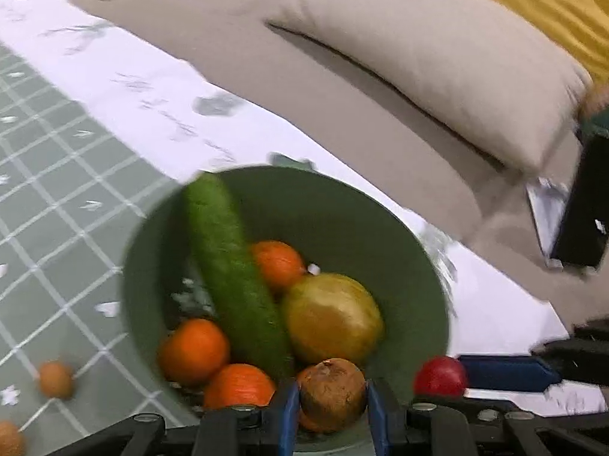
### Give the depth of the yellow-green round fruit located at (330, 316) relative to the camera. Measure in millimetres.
Approx. 272 mm

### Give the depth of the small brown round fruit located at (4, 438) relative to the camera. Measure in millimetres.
Approx. 197 mm

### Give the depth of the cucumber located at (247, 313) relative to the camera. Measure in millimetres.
Approx. 262 mm

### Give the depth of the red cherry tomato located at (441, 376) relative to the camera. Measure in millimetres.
Approx. 197 mm

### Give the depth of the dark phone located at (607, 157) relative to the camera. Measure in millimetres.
Approx. 396 mm

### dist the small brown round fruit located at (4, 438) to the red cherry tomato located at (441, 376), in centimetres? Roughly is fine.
Approx. 25 cm

